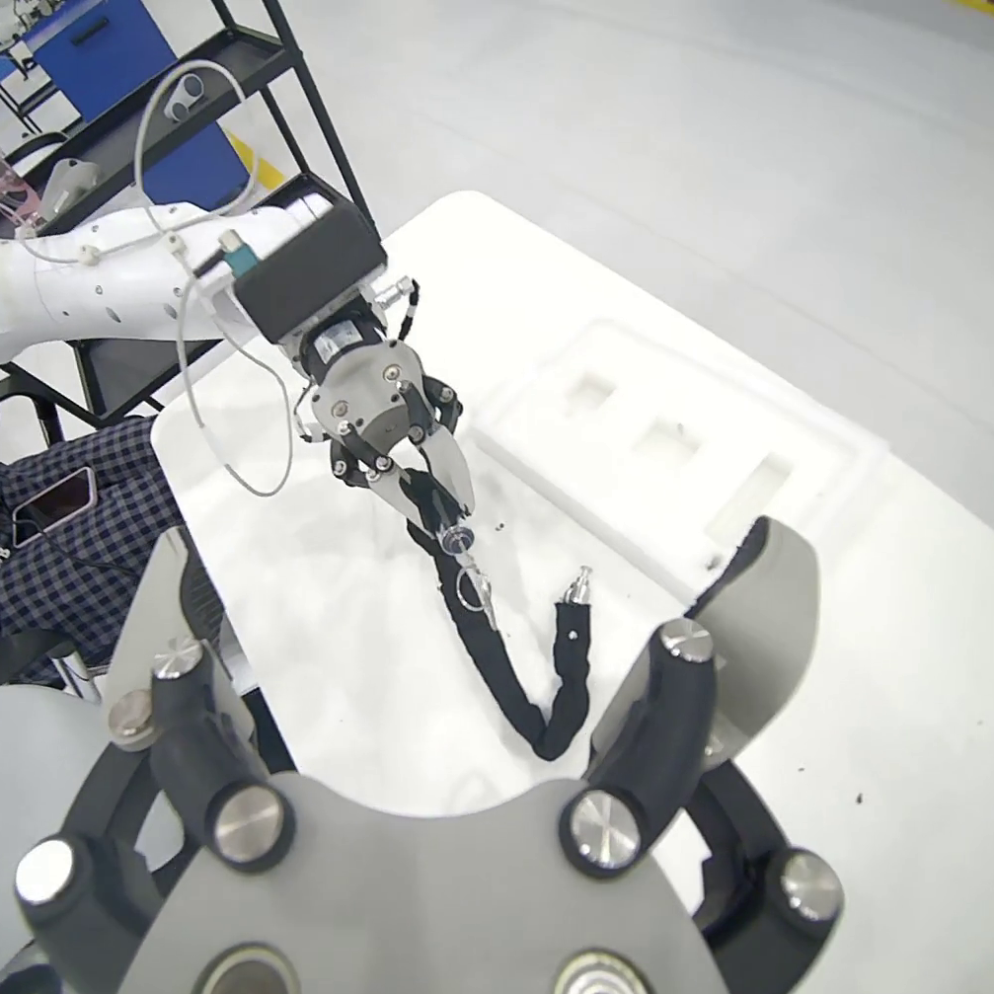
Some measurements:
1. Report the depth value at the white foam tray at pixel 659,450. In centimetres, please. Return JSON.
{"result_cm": 43.6}
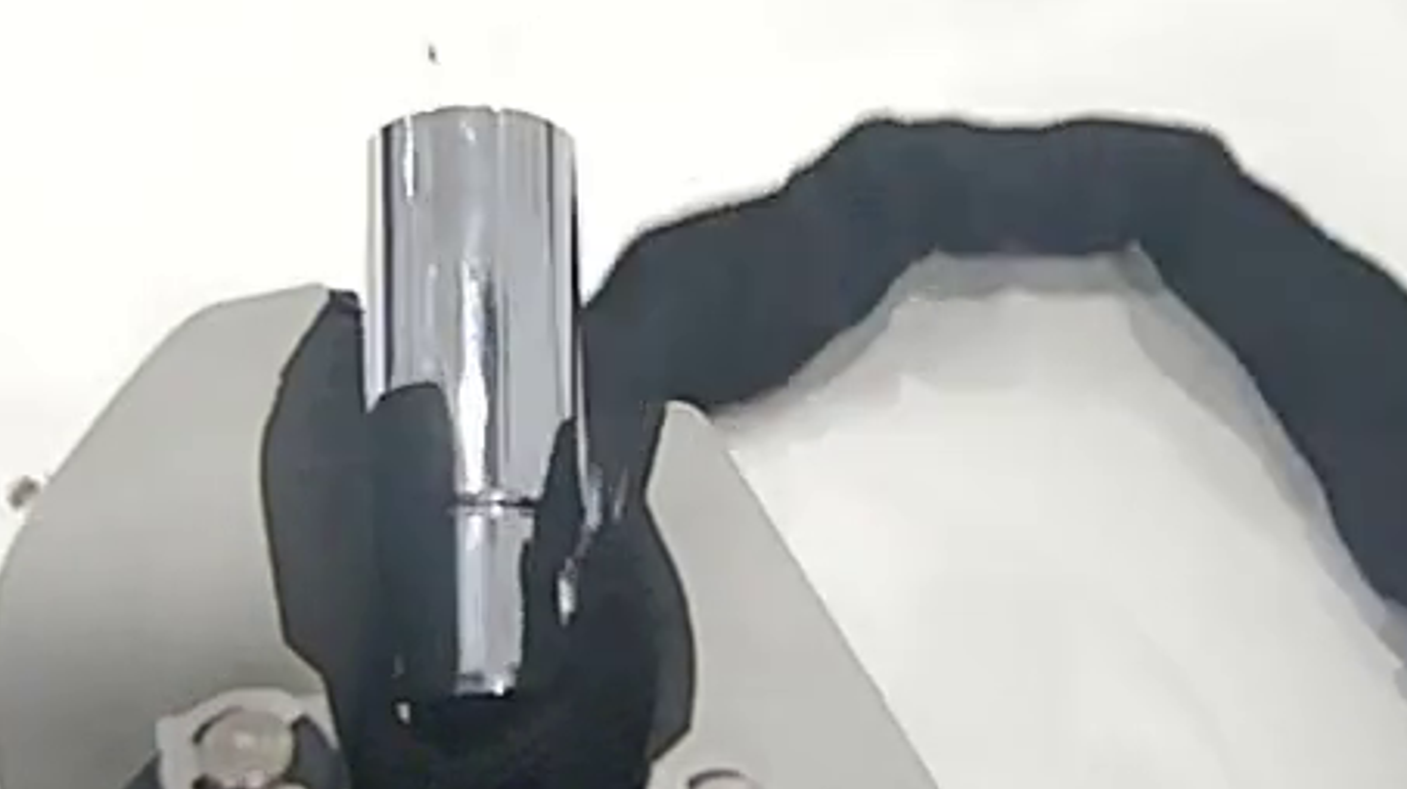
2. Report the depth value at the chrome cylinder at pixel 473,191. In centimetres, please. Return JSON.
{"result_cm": 13.0}
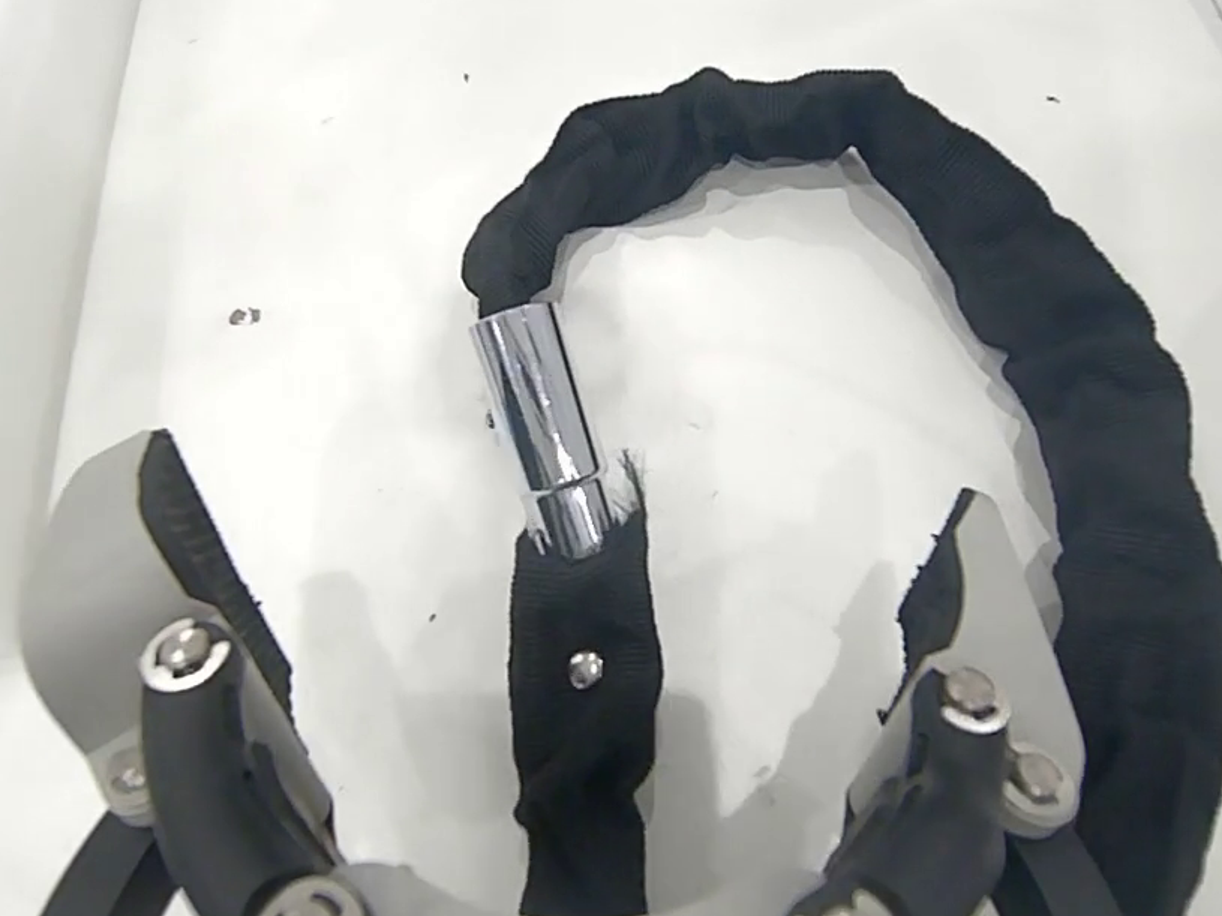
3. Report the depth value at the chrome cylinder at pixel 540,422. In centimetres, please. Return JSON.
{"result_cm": 13.3}
